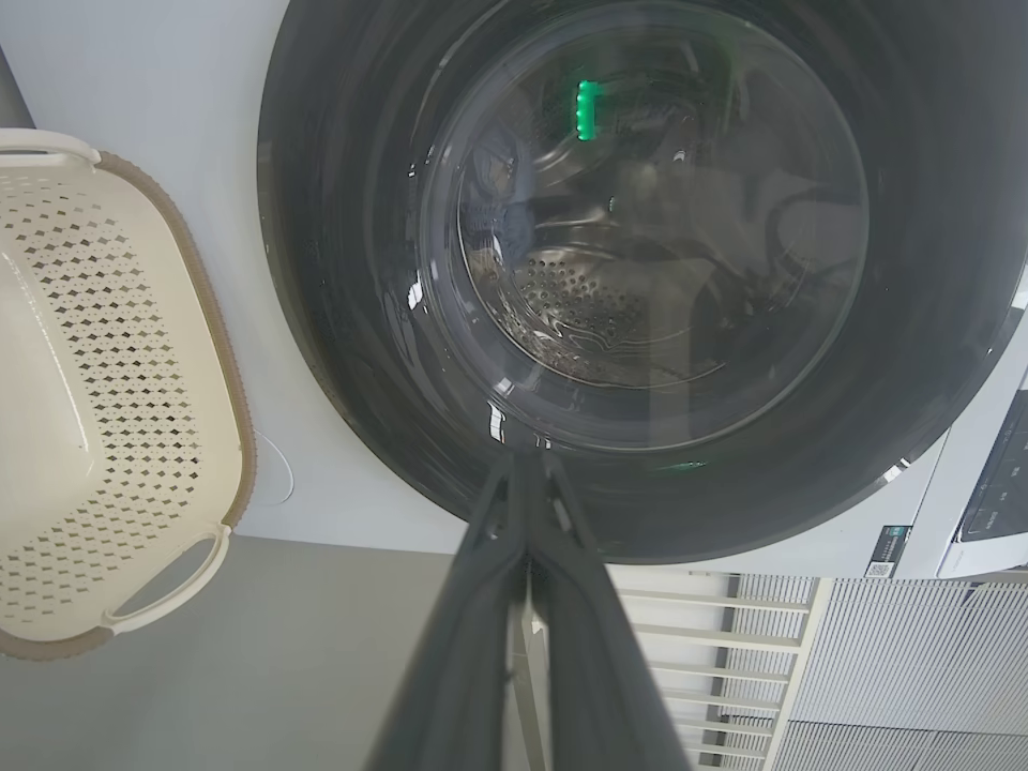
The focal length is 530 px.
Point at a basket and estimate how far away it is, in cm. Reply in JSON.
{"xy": [58, 451], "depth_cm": 41.8}
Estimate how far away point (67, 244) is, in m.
0.379
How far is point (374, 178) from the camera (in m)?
0.325
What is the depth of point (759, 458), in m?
0.373
